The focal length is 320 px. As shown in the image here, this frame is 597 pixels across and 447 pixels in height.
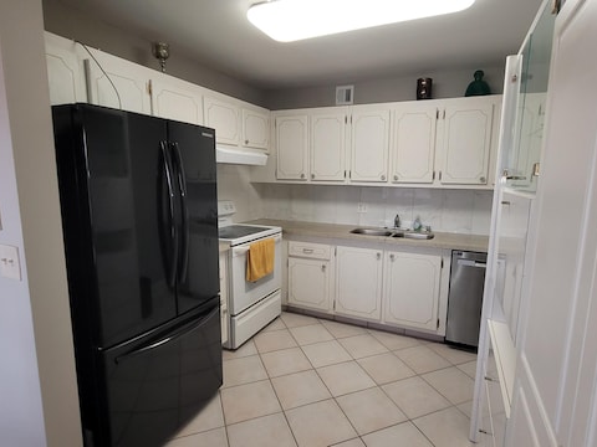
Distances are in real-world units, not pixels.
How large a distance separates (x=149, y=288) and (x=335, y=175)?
212 centimetres

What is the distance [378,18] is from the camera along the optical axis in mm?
1662

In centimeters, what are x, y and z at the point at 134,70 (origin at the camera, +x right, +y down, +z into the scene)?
(-102, -96, 208)

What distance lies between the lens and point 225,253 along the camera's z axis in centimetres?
254

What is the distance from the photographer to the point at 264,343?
2.82 m

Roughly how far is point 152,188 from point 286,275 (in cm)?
197

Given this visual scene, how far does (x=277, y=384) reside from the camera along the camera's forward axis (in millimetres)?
2266

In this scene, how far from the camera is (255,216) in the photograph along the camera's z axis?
12.7 ft

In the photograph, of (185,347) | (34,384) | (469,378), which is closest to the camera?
(34,384)

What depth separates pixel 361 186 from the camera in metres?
3.41

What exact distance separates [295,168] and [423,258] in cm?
158

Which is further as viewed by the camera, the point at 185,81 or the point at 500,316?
the point at 185,81

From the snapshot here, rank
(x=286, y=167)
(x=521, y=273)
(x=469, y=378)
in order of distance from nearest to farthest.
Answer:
(x=521, y=273)
(x=469, y=378)
(x=286, y=167)

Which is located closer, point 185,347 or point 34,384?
point 34,384

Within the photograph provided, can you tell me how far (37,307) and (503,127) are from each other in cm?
219

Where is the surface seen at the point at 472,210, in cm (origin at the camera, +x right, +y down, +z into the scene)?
(166, -12, 298)

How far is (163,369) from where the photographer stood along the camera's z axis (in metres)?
1.73

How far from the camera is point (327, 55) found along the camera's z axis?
262cm

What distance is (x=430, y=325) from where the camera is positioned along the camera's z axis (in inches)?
109

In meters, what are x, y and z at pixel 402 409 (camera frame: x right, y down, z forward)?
(0.66, 1.18, 2.00)

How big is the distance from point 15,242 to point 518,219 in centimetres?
186

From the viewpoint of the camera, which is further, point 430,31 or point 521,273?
point 430,31

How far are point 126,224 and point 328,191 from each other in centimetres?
241
